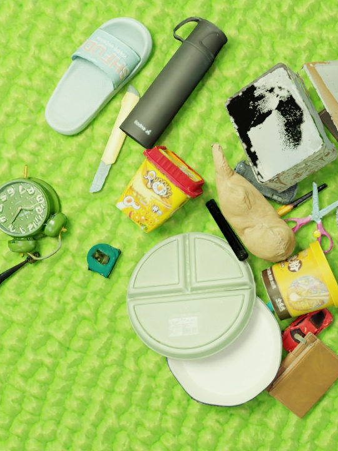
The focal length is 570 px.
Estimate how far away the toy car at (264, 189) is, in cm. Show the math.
Endpoints: (234, 170), (295, 197)
Actual span ~ 12.0 cm
Span in the image = sqrt((295 - 234)**2 + (197 - 170)**2) = 67 px
Depth = focal length * actual span / span in the image = 570 * 12.0 / 67 = 102.1 cm
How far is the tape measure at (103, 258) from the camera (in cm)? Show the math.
Endpoints: (108, 244), (95, 272)
Actual span ~ 5.5 cm
Span in the image = sqrt((108 - 95)**2 + (272 - 244)**2) = 31 px
Depth = focal length * actual span / span in the image = 570 * 5.5 / 31 = 101.1 cm
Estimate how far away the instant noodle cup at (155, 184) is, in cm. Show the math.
Endpoints: (182, 159), (130, 219)
Actual span ~ 13.8 cm
Span in the image = sqrt((182 - 130)**2 + (219 - 159)**2) = 79 px
Depth = focal length * actual span / span in the image = 570 * 13.8 / 79 = 99.6 cm
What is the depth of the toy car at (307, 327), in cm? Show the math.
Endpoints: (282, 346), (331, 313)
Actual span ~ 10.5 cm
Span in the image = sqrt((331 - 282)**2 + (346 - 313)**2) = 59 px
Depth = focal length * actual span / span in the image = 570 * 10.5 / 59 = 101.4 cm
